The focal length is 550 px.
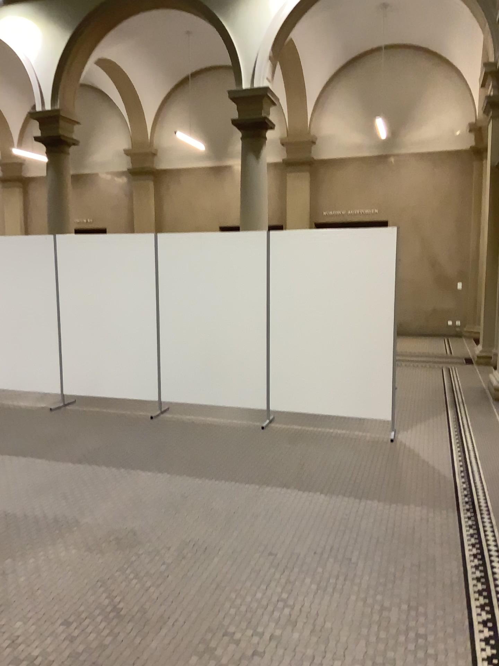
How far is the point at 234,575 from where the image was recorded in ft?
9.34

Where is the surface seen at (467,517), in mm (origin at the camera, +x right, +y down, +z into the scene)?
(1372, 1200, 3469)

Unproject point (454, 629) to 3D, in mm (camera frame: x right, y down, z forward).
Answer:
(892, 1311, 2396)

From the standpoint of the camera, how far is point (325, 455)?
4504 mm

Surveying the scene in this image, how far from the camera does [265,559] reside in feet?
9.84

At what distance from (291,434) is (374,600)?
93.1 inches

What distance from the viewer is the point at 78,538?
10.6 feet

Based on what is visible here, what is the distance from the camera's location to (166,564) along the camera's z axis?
9.66 feet

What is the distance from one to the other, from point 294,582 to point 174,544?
2.50ft

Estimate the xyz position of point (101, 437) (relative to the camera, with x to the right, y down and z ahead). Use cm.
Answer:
(-128, 97, 484)

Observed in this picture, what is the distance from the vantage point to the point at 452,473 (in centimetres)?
412

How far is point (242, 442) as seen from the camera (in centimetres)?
477

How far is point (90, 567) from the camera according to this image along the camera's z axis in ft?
9.57

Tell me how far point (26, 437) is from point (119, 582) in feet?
7.97

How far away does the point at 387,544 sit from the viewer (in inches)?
124
